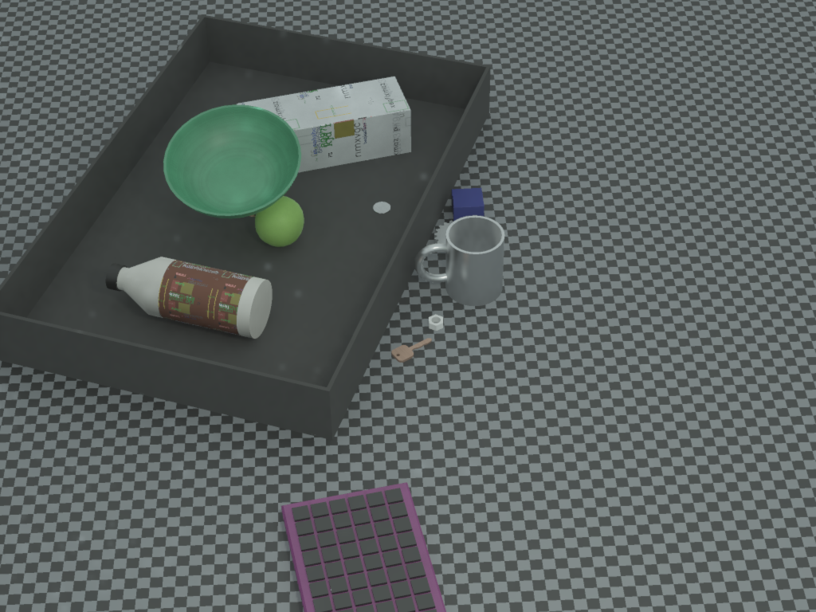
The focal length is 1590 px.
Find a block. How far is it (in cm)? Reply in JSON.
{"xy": [467, 202], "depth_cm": 191.9}
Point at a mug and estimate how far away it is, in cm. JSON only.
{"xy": [469, 260], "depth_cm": 177.5}
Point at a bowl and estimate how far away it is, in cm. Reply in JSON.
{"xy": [232, 161], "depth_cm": 190.6}
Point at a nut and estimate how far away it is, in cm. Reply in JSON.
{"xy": [437, 319], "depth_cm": 180.0}
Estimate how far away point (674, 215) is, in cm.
193.3
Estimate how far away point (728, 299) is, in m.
1.825
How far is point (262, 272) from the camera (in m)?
1.863
